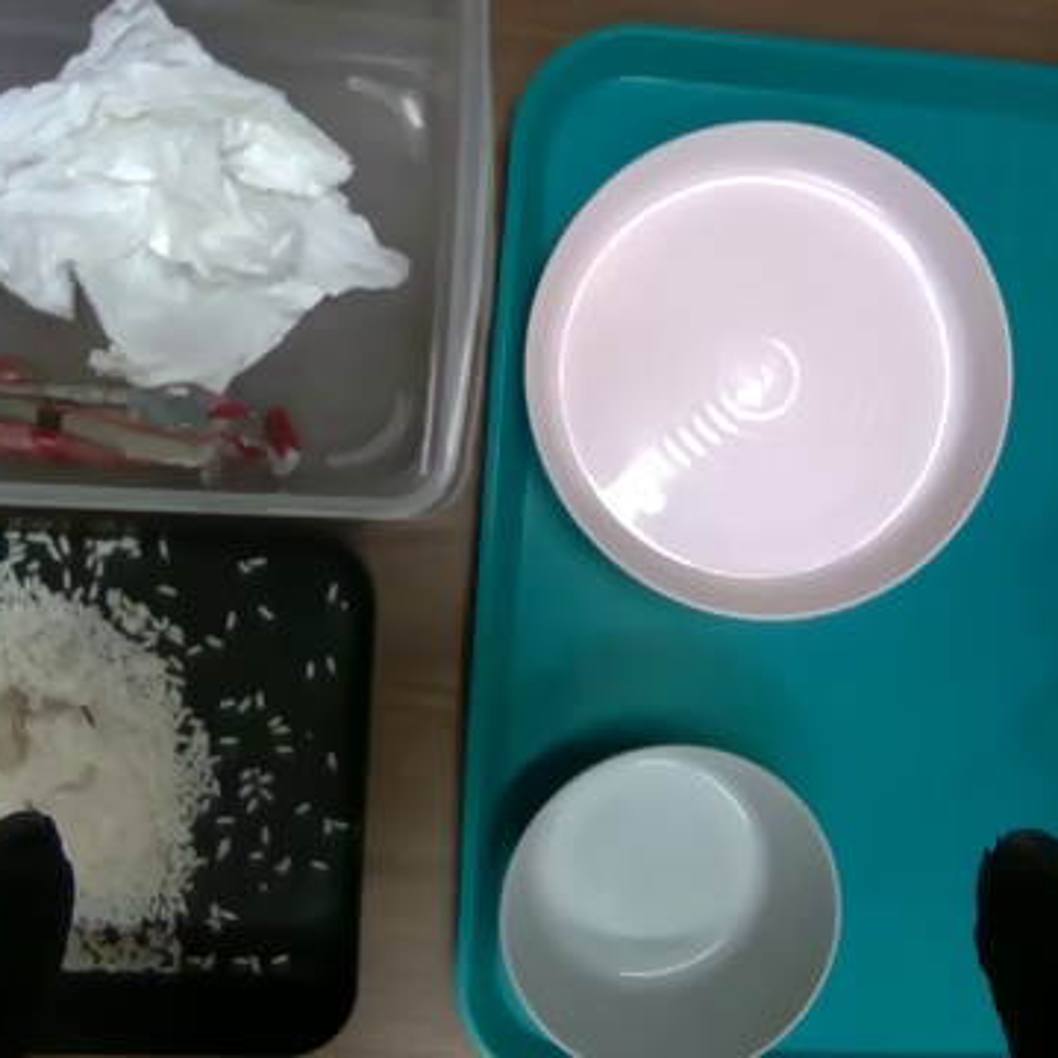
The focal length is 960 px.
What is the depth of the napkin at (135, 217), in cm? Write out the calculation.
Physical size ≈ 11.7 cm
Endpoints: (14, 293), (301, 115)
Size in the image = √((301 - 14)² + (293 - 115)²) = 338 px
Depth = focal length · physical size / size in the image = 960 · 11.7 / 338 = 33.2 cm
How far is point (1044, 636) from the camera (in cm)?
39.1
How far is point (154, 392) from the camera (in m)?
0.31
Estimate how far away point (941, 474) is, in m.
0.38
